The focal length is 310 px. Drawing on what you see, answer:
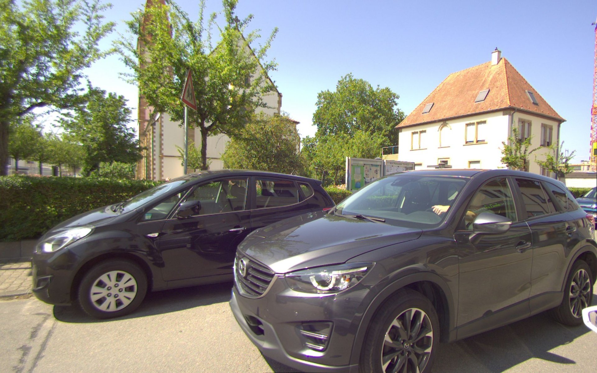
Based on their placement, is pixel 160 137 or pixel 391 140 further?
pixel 391 140

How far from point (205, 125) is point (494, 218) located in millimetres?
6599

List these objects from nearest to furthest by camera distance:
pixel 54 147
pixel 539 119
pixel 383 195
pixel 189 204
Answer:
pixel 189 204
pixel 383 195
pixel 54 147
pixel 539 119

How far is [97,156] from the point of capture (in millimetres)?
35216

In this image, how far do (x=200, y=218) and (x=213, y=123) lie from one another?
4583mm

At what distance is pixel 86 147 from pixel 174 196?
143 feet

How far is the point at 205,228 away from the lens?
374cm

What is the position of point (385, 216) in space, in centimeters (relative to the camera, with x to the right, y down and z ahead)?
(86, 28, 313)

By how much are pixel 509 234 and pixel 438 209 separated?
52.8 inches

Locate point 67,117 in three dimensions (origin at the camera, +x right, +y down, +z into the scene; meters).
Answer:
(-27.58, -8.06, 36.15)

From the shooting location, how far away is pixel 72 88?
6098mm

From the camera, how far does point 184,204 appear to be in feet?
11.6

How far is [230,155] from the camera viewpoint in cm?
1758

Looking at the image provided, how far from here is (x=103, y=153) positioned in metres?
35.9

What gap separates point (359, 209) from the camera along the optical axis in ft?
11.5

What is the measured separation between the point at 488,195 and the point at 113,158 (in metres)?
41.4

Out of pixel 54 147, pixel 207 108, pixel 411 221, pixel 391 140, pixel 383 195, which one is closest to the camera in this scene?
pixel 411 221

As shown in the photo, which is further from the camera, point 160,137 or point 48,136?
point 160,137

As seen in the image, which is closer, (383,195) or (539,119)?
(383,195)

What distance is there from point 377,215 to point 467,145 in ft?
98.6

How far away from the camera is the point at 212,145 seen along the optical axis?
36595 mm

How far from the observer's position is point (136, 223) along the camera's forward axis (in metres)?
3.36

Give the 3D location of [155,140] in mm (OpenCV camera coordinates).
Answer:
(-15965, -5068, 33768)
